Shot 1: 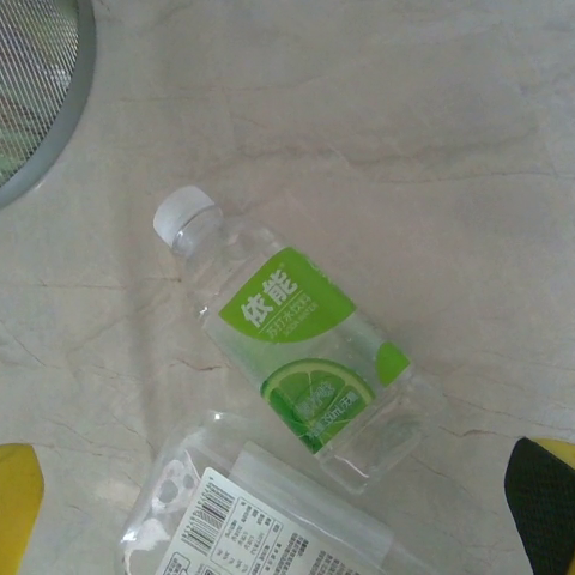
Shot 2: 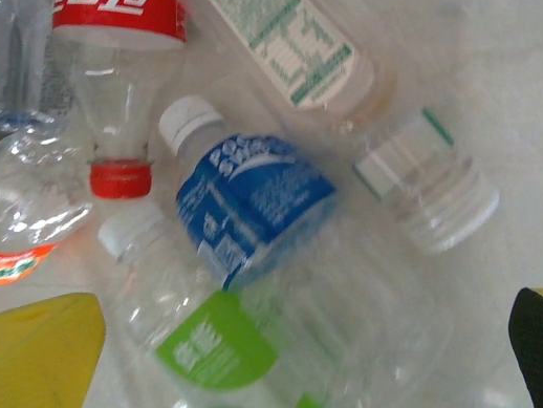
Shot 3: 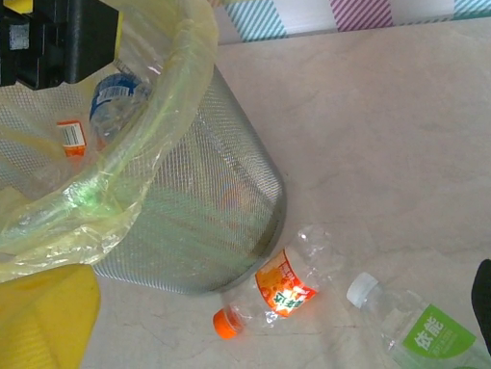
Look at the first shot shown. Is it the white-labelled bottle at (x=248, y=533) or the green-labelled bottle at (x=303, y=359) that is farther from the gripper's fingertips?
the white-labelled bottle
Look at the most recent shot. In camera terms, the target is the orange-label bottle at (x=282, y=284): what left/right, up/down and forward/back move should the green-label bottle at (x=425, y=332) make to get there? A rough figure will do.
left by 12 centimeters, then up by 2 centimeters, then forward by 6 centimeters
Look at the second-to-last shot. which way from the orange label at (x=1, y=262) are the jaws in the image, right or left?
right
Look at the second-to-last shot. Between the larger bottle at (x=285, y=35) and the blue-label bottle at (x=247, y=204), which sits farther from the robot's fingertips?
the larger bottle
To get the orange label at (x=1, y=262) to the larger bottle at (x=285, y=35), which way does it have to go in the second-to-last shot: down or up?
up
